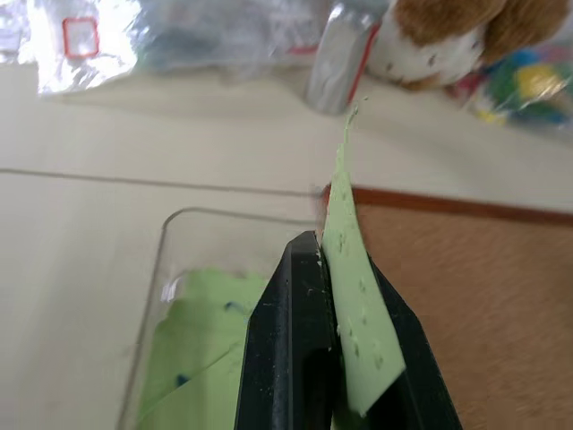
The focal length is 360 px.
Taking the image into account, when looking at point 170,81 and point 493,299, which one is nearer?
point 493,299

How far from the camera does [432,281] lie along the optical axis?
0.797 feet

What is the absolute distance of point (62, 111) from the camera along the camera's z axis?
0.959ft

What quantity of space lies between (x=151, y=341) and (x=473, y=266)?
223 mm

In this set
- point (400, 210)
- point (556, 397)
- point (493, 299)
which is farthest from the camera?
point (400, 210)

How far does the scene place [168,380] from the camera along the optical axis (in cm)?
15.6

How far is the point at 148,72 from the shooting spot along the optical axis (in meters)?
0.314

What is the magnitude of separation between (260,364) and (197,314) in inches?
5.05

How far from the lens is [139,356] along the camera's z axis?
0.573 feet

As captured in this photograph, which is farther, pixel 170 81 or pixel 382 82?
pixel 382 82

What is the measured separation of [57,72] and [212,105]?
0.137 m

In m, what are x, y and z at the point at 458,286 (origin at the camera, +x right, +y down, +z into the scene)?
(0.120, 0.049, 0.245)

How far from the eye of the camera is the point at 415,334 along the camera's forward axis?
6.3 centimetres

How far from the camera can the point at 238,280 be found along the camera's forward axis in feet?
0.653

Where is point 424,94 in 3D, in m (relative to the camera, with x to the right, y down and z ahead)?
(0.180, -0.159, 0.458)

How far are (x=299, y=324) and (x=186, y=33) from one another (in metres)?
0.344

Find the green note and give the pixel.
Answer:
[354, 296]

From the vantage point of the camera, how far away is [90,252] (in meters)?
0.215
